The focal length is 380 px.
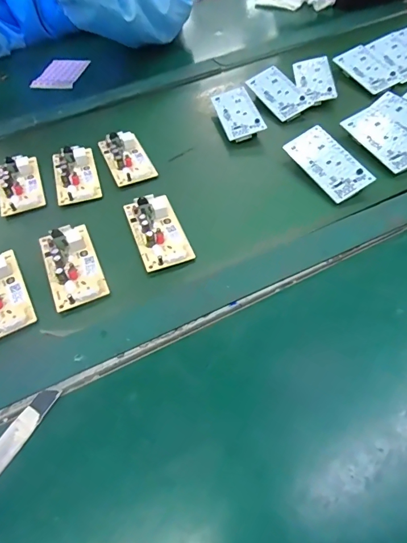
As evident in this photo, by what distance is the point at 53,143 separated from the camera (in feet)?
1.863

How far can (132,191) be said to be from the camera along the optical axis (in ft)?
1.635

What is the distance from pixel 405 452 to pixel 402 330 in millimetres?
107

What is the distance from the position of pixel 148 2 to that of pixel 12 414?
67.4cm

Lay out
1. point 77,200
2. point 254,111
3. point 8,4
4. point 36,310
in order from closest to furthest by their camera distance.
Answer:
1. point 36,310
2. point 77,200
3. point 254,111
4. point 8,4

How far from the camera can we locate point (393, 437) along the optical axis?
30.9 centimetres

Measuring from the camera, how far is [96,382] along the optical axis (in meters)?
0.346

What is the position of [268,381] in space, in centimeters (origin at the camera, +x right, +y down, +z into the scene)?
(5.8, 9.7, 34.0)

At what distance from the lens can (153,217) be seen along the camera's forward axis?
45.2cm

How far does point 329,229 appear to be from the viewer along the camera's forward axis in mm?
439

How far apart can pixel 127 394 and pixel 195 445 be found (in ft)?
0.240

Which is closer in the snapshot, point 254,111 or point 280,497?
point 280,497

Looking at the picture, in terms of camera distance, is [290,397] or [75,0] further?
[75,0]

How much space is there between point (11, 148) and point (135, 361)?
0.401 metres

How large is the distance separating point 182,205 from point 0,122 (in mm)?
372

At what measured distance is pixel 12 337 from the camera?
377 millimetres

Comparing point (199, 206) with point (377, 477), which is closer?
point (377, 477)

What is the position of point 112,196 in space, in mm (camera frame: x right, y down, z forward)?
(-117, -96, 492)

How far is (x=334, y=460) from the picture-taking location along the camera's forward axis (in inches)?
11.93

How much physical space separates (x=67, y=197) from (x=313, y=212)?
30.9 centimetres

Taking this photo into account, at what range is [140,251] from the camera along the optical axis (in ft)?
1.396

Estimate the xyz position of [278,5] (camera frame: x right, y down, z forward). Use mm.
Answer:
(166, -586, 842)

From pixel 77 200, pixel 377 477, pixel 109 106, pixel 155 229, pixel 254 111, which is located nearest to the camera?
pixel 377 477
